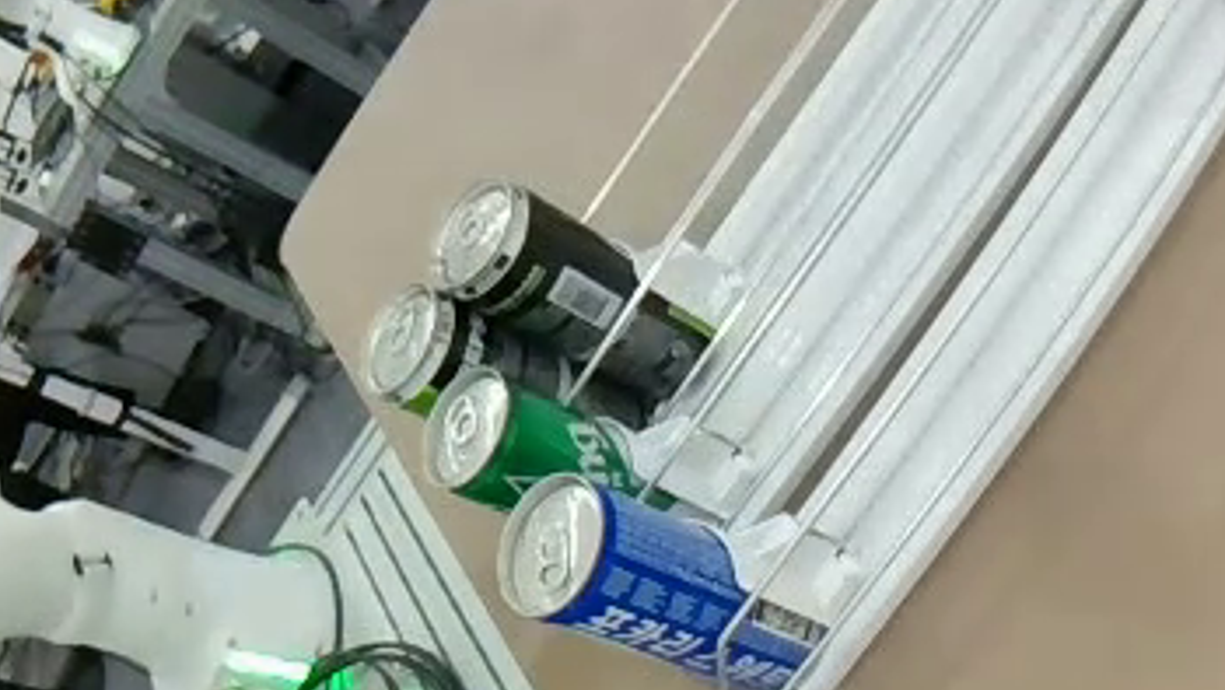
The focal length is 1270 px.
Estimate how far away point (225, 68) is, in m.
2.819
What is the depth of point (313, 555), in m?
1.105
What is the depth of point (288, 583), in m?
1.049
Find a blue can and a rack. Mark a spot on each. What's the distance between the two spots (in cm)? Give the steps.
Blue can: pixel (603, 565), depth ≈ 41.9 cm
Rack: pixel (915, 232), depth ≈ 53.6 cm
Difference in the image plane ≈ 19.7 cm
Depth difference = 53.6 - 41.9 = 11.7 cm
Total distance = √(difference in the image plane² + depth difference²) = √(19.7² + 11.7²) = 22.9 cm
